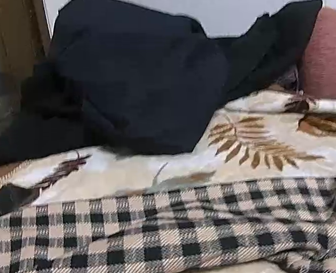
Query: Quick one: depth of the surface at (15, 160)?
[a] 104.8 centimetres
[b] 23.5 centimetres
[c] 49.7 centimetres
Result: [c]
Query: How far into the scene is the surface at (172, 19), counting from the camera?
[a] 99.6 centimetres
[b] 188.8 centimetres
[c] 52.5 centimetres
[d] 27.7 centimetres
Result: [c]
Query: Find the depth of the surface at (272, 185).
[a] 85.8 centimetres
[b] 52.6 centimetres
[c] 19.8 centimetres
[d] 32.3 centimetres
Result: [d]
